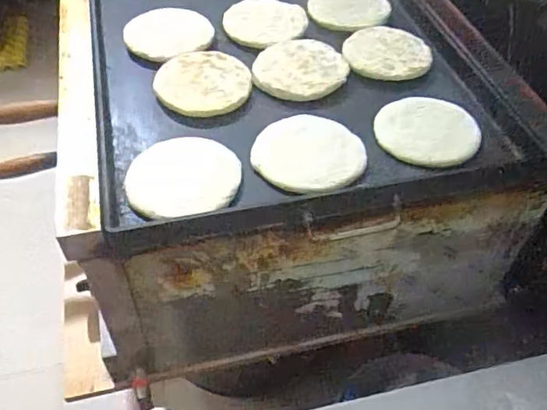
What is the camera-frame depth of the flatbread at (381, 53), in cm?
78.2
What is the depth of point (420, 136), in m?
0.675
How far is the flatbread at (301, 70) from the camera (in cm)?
75.1
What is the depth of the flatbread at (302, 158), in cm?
64.5
